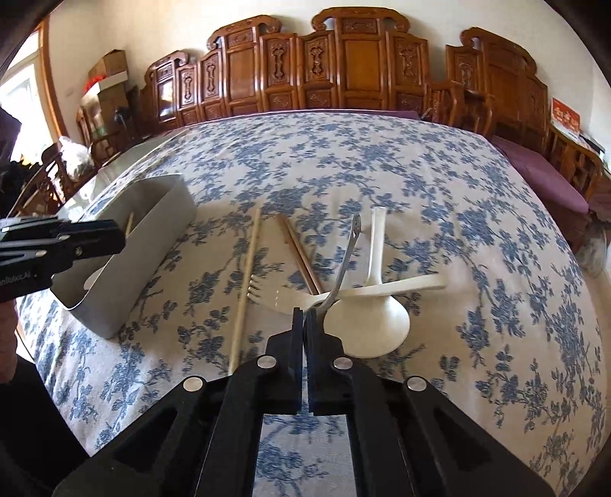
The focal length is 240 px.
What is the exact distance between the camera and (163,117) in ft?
4.432

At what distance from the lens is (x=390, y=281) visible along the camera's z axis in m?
0.180

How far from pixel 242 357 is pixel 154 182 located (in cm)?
27.4

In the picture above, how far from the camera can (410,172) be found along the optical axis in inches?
11.75

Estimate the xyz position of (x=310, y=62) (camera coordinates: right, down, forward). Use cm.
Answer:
(3.3, -104.5, 94.0)

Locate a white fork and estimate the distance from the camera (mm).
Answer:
(382,289), 162 mm

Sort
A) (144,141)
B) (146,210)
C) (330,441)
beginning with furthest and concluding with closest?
1. (144,141)
2. (146,210)
3. (330,441)

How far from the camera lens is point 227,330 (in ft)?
0.542

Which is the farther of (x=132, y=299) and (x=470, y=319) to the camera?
(x=132, y=299)

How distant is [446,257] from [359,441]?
0.636ft

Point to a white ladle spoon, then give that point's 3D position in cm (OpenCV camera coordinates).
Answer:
[367, 325], at (4.3, 4.6, 15.3)

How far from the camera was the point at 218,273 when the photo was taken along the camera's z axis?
0.671 feet

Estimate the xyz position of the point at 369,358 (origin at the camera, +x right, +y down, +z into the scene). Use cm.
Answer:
(4.2, 6.5, 13.9)

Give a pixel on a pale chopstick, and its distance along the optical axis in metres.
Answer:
(246, 279), 0.194 metres

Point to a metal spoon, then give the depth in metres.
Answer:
(346, 264), 0.192 metres

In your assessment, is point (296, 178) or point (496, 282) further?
point (296, 178)

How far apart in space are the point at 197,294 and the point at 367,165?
28.1 centimetres

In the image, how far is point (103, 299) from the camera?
0.484 ft

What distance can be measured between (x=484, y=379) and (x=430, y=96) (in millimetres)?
1141

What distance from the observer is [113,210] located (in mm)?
243

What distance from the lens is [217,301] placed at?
18.3cm
